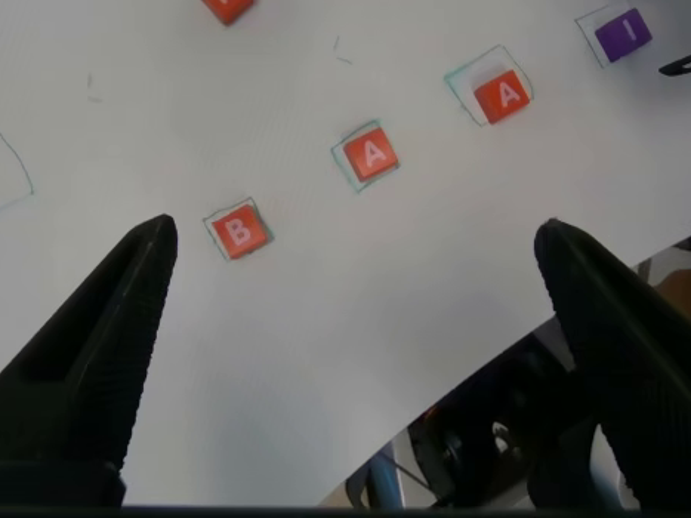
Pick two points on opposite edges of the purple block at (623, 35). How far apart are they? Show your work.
Real size ≈ 2.9 cm
Edge pixels: (614, 19), (633, 51)
Apparent size = √((633 - 614)² + (51 - 19)²) = 37 px
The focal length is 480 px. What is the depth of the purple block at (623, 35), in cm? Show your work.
Depth = focal length · real size / apparent size = 480 · 2.9 / 37 = 37.6 cm
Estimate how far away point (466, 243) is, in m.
0.37
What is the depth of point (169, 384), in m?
0.35
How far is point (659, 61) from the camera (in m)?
0.39
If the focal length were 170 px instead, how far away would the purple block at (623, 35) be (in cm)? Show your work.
Depth = focal length · real size / apparent size = 170 · 2.9 / 37 = 13.3 cm
